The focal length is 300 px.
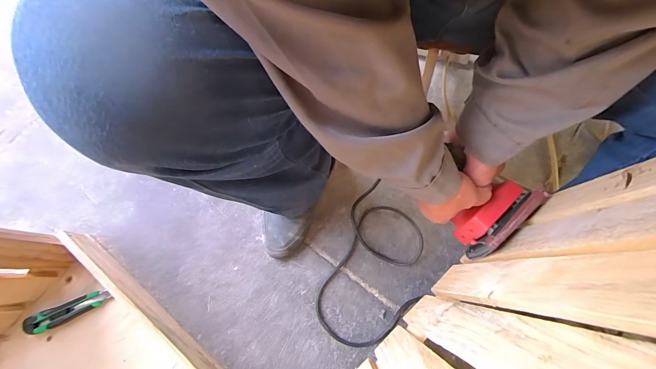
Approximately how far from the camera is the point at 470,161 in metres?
0.395

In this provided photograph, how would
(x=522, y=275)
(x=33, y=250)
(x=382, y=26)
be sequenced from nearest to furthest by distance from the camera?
(x=382, y=26) → (x=522, y=275) → (x=33, y=250)

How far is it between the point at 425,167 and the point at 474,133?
3.75 inches

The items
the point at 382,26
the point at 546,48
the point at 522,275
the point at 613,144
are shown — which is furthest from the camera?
the point at 613,144

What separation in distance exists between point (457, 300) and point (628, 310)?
227 millimetres

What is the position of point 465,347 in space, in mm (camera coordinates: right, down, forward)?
(130, 154, 279)

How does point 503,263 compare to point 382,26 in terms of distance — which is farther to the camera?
point 503,263

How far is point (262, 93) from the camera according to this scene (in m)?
0.251

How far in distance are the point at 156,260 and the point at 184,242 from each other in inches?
2.50

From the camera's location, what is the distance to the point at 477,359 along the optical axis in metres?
0.249

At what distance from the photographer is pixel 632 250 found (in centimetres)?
21.1

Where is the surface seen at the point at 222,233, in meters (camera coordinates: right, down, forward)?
(-0.223, 0.105, 0.626)

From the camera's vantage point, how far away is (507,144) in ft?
1.147

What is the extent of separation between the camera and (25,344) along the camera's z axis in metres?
0.558

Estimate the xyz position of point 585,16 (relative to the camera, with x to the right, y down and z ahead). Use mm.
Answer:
(211, -138, 242)

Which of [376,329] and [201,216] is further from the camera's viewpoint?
[201,216]

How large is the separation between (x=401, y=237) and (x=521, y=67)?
1.296 feet

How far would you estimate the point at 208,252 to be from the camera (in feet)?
2.015

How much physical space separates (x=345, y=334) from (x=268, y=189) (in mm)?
329

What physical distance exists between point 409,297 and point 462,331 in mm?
278

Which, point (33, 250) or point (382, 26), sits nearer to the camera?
point (382, 26)

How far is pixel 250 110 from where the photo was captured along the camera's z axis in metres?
0.250

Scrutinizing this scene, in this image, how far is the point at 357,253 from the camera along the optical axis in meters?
0.607
